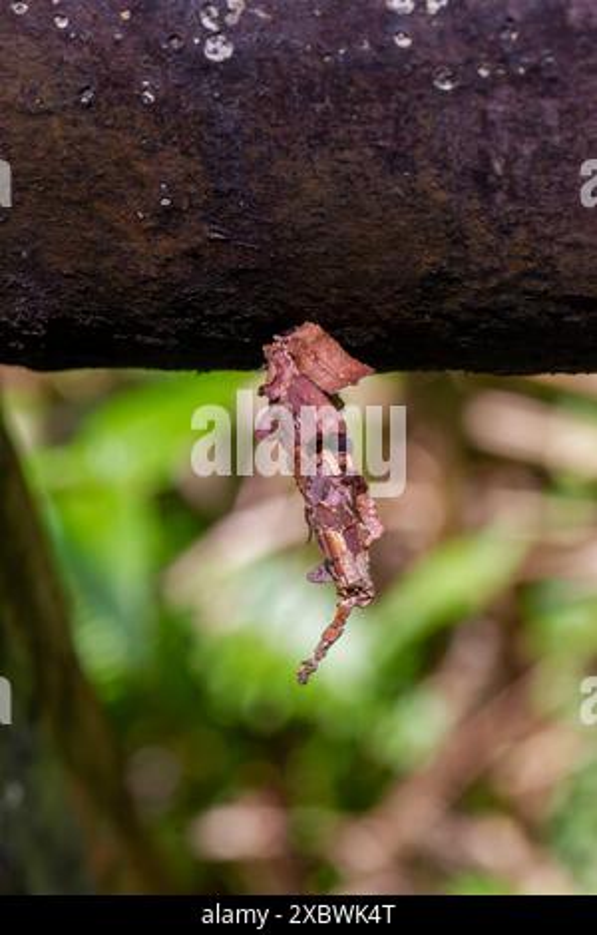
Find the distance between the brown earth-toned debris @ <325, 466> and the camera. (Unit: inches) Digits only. 10.5
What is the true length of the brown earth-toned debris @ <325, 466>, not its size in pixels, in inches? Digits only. 1.5
